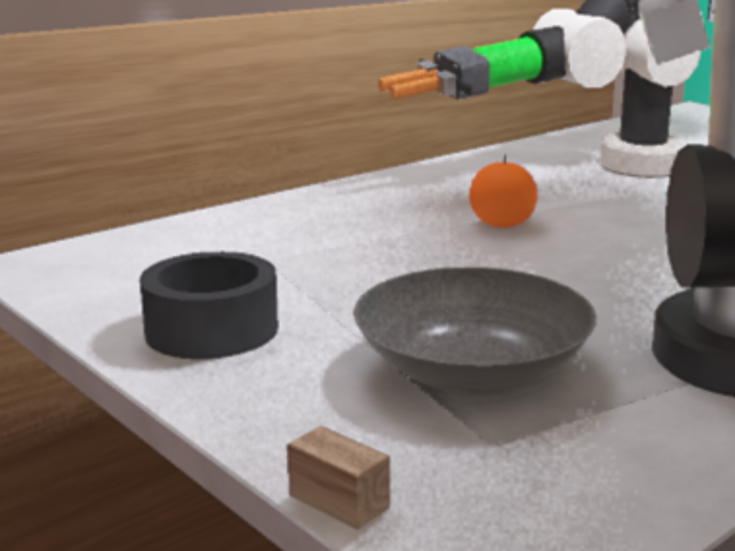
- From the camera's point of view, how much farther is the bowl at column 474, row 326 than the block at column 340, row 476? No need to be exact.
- 23 cm farther.
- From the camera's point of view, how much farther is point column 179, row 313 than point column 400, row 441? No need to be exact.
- 10 cm farther.
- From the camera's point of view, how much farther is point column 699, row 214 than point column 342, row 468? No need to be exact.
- 11 cm farther.
